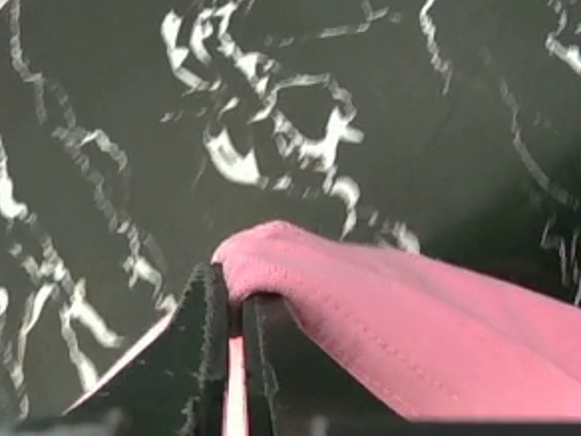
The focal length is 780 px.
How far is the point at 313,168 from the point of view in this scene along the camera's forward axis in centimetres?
26.0

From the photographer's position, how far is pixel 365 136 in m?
0.252

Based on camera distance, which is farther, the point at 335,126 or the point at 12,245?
the point at 12,245

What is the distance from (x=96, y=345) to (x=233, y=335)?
0.198 m

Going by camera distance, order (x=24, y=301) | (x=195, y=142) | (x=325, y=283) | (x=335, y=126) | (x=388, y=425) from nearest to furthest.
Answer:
(x=388, y=425)
(x=325, y=283)
(x=335, y=126)
(x=195, y=142)
(x=24, y=301)

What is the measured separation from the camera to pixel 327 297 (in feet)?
0.508

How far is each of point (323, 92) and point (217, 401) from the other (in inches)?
7.31

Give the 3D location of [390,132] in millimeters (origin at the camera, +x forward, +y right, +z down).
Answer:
(248, 31, -27)

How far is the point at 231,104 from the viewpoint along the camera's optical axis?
0.278 metres

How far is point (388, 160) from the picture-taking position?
24.8cm

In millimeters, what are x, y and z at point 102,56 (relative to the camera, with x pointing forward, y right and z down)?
(310, -76, -65)

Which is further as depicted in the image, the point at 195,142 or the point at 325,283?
the point at 195,142

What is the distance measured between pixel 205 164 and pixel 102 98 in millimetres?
60

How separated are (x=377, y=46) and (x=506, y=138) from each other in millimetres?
52

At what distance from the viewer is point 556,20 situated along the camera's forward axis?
0.743ft

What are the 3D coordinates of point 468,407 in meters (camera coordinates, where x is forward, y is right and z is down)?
(0.163, 0.036, 0.038)

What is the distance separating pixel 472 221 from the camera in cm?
23.4

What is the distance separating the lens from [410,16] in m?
0.248

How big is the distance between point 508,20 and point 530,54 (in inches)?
0.50

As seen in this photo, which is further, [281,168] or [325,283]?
[281,168]

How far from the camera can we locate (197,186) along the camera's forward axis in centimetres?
28.2

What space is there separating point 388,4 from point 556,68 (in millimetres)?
58

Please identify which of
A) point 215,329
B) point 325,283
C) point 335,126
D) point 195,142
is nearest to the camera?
point 215,329
